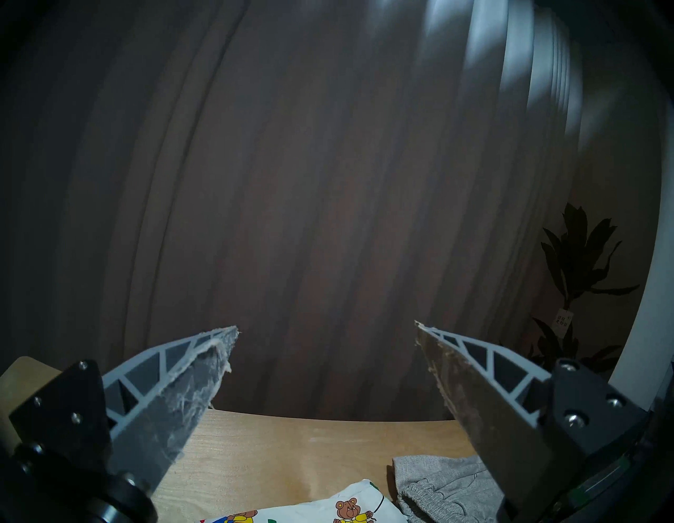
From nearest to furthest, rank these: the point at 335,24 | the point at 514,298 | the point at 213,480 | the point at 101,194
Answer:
the point at 213,480 < the point at 101,194 < the point at 335,24 < the point at 514,298

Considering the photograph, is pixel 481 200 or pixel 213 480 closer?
pixel 213 480

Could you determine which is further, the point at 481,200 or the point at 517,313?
the point at 517,313

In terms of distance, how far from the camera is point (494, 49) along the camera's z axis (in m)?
0.945

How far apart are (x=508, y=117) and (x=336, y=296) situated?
1.090 m

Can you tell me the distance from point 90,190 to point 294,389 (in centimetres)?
96.4

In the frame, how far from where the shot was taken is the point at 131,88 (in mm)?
602

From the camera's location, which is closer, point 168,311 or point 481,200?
point 168,311

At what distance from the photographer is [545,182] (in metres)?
1.156

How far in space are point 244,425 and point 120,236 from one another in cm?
67.1

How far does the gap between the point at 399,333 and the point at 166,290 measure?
868mm

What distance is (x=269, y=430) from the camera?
37.2cm

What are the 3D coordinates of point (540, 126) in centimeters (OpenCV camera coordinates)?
(103.8, -66.4, 107.5)

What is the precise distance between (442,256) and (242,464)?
3.093ft

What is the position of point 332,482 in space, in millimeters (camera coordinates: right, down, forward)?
(1, 305, 313)

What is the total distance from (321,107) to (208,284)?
670 mm

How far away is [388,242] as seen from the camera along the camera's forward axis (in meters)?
0.930

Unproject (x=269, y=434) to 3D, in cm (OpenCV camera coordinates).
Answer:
(-9.5, 26.5, 36.4)

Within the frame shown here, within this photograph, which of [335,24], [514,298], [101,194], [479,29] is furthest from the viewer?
[514,298]

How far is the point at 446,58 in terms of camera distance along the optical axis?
879mm

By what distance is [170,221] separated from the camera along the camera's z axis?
72.9 centimetres

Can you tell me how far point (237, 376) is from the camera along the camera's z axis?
2.924 feet

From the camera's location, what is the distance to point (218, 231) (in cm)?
77.5
